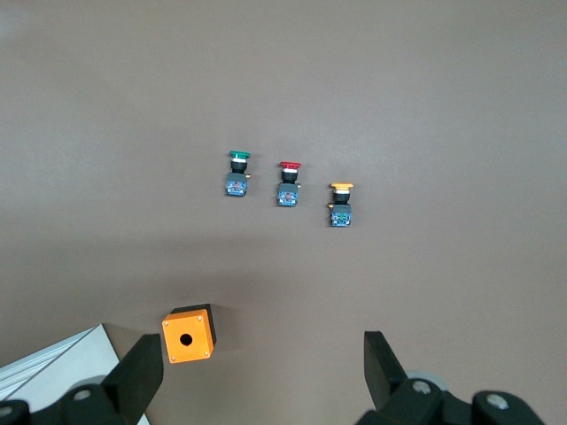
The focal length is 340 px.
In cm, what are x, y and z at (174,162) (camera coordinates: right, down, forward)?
(-20.4, -9.4, 62.6)

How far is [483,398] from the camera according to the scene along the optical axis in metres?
0.098

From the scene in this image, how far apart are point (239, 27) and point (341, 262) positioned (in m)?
0.462

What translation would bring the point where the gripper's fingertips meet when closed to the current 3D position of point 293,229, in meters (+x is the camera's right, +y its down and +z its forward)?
(0.026, -0.030, 0.474)

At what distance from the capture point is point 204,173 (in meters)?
0.628

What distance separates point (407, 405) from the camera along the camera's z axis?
0.097m

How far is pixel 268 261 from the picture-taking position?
644 mm

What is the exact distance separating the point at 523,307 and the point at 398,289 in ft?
0.806

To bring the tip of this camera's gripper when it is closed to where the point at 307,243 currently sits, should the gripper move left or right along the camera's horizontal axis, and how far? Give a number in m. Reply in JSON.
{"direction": "right", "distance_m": 0.052}

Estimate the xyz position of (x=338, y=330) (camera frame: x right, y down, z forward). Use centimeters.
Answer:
(10.2, 22.4, 65.7)

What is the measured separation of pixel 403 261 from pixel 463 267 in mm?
116

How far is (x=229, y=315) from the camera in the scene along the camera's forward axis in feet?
2.142

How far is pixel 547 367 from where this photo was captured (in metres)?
0.664

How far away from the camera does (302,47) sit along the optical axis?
1.988 feet

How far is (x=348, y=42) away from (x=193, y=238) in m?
0.453

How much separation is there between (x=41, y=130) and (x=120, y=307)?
357 mm

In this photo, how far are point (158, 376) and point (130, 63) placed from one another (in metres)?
0.615

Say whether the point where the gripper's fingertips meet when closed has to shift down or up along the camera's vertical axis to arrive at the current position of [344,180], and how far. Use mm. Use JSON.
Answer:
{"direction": "up", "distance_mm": 122}

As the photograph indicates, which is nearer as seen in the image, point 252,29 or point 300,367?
point 252,29

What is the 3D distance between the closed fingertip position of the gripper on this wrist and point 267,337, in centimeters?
52.5

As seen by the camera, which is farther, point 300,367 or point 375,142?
point 300,367

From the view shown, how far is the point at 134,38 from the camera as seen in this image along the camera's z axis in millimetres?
604

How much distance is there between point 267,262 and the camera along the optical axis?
2.112 ft

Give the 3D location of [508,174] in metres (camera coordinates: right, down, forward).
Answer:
(0.412, -0.072, 0.629)
